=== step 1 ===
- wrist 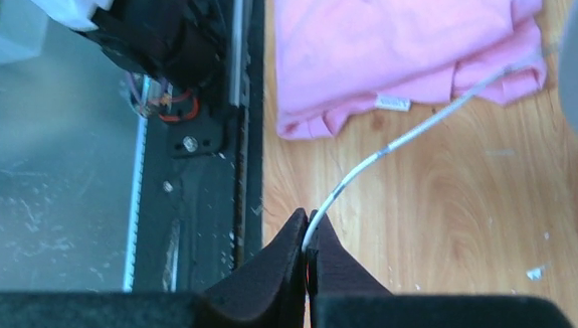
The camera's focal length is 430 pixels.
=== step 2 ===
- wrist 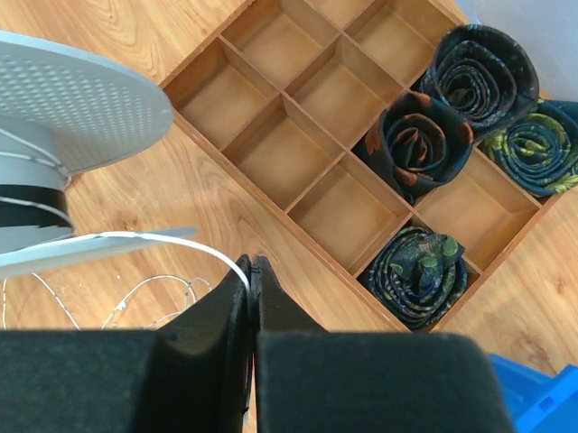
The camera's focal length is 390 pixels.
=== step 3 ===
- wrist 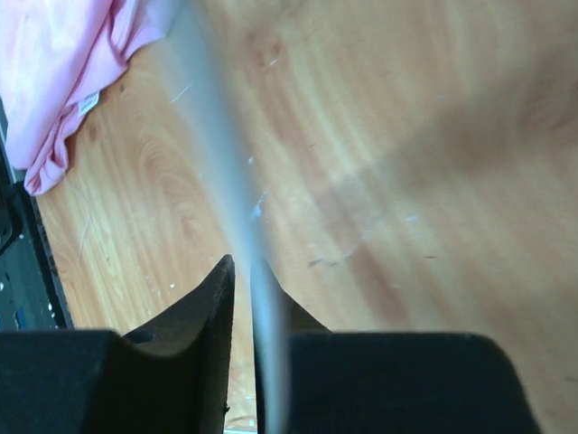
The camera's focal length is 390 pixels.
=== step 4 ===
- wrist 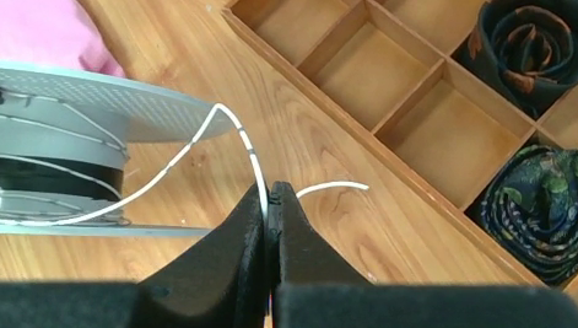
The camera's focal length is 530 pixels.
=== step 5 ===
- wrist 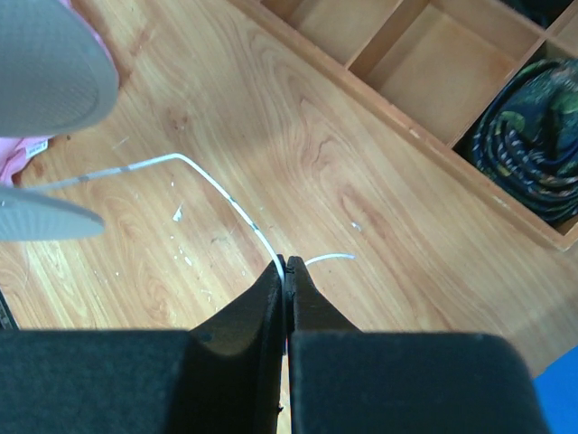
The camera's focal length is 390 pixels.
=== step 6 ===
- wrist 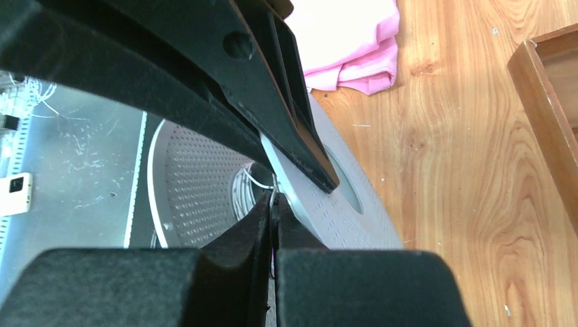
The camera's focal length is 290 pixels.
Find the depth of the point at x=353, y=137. I'd say 36.5 cm.
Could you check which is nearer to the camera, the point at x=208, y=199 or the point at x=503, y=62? Should be the point at x=208, y=199.
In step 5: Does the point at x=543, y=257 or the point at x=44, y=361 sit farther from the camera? It's the point at x=543, y=257.
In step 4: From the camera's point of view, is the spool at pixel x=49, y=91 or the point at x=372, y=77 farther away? The point at x=372, y=77 is farther.
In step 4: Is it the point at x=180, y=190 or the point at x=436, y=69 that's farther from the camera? My answer is the point at x=180, y=190.
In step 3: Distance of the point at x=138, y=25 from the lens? It's roughly 24.4 cm from the lens.
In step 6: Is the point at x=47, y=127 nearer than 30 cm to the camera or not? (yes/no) no
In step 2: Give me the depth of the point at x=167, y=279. 39.2 cm from the camera.
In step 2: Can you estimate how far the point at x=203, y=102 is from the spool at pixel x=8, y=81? Roughly 29.3 cm in a straight line.
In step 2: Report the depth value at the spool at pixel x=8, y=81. The spool at pixel x=8, y=81 sits about 12.5 cm away.
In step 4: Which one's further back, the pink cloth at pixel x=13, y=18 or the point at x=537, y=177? It's the pink cloth at pixel x=13, y=18.
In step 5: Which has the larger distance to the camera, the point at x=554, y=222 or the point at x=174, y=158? That's the point at x=174, y=158.
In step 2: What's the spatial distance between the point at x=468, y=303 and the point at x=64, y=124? I'd say 39.0 cm.
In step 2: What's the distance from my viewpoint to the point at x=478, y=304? 40.4 cm or so.
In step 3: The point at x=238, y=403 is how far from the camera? Maybe 22.5 cm.
